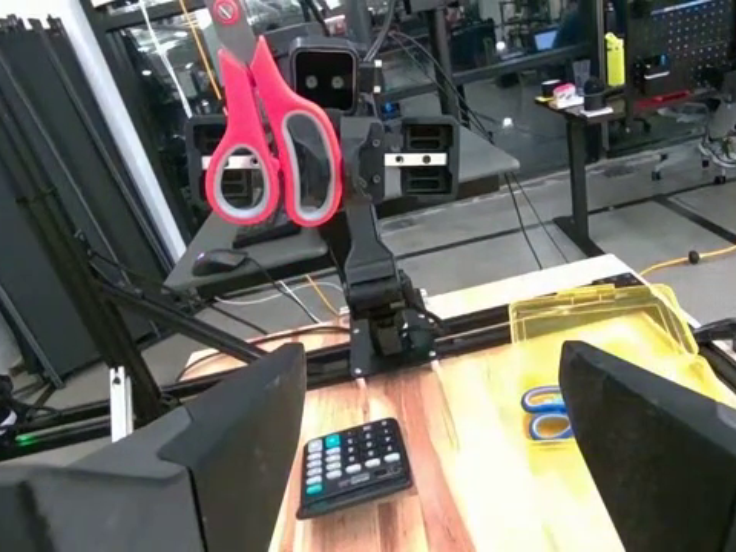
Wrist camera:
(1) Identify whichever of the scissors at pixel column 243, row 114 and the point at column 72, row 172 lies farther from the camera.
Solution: The point at column 72, row 172
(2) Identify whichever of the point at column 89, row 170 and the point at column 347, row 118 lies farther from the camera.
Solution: The point at column 89, row 170
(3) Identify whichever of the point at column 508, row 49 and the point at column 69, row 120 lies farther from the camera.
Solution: The point at column 508, row 49
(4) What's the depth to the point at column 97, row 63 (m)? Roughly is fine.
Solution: Roughly 3.1 meters
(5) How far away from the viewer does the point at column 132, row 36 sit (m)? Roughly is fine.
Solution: Roughly 3.4 meters
